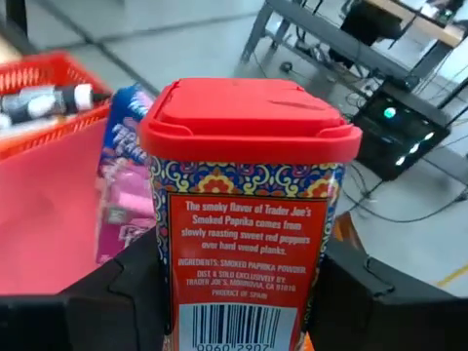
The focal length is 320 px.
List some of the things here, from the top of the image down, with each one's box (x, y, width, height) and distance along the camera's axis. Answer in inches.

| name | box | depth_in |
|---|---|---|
| gray metal bench | [241, 0, 211, 87] | 88.1 |
| black office chair | [347, 1, 57, 40] | 96.1 |
| purple snack package | [97, 159, 58, 105] | 7.9 |

